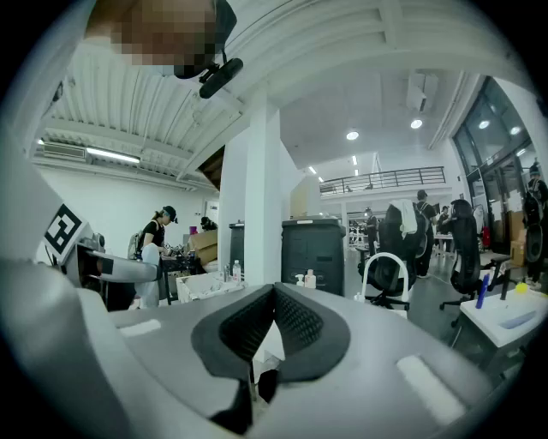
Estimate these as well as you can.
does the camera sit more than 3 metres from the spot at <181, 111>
no

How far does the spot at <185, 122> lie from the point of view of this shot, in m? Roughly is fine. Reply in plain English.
The distance between the lens and the spot at <185, 122> is 1.5 metres.

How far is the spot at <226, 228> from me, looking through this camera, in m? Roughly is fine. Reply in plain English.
Along the camera's viewing axis, the spot at <226, 228> is 1.6 metres out.

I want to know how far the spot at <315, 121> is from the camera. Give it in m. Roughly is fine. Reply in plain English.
From where the picture was taken, the spot at <315, 121> is about 4.3 metres away.

